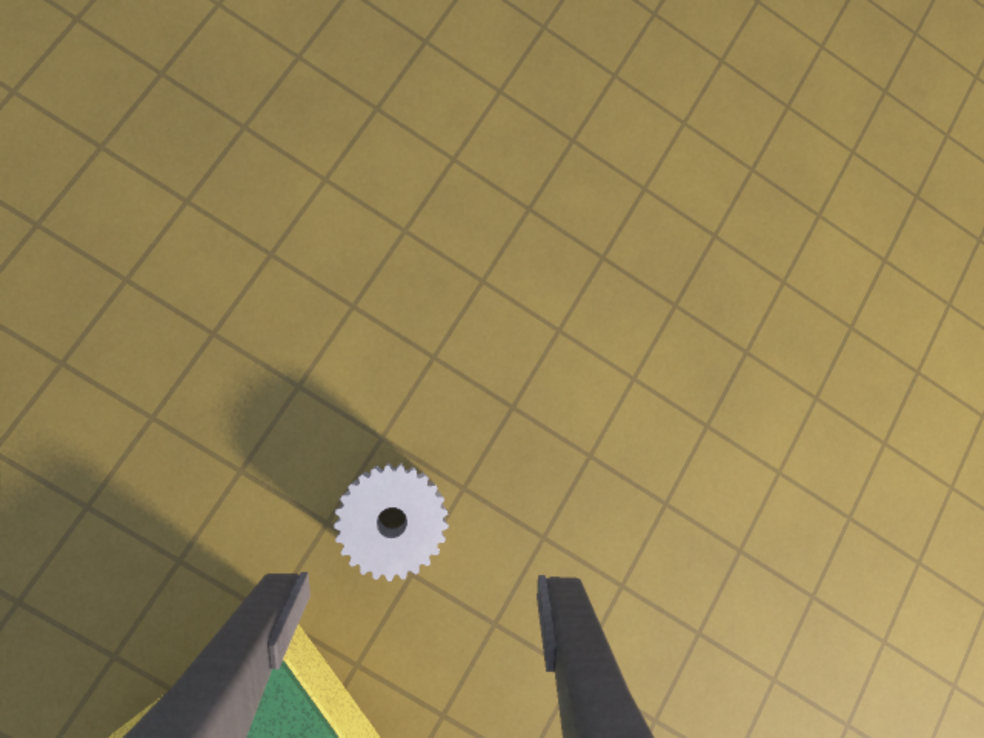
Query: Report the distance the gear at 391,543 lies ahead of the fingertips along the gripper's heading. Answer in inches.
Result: Looking down the gripper's axis, the fingertips are behind the gear at 391,543 by 2.9 inches.
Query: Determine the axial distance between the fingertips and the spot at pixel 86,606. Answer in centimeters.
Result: In the pointing direction, the distance still to close between the jaws and the spot at pixel 86,606 is 7.2 centimeters.
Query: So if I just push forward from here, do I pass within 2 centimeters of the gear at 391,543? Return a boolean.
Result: false
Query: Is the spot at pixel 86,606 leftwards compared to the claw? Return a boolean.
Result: true
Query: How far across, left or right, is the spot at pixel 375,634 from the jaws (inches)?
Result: The lateral move that lines the hand up with the spot at pixel 375,634 is 1.1 inches left.
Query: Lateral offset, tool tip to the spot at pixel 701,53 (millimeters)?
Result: The TCP must translate sideways to align with the spot at pixel 701,53, by 107 millimeters right.
